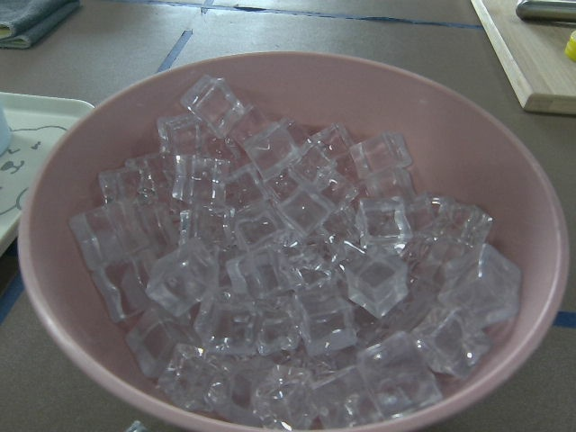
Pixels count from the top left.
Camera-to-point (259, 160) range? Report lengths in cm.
22.6 centimeters.

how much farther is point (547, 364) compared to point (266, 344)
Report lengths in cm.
4.3 centimeters.

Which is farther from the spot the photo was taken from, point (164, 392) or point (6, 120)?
Point (6, 120).

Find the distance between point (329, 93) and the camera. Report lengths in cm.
24.2 centimeters.

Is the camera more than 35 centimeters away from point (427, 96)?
No.

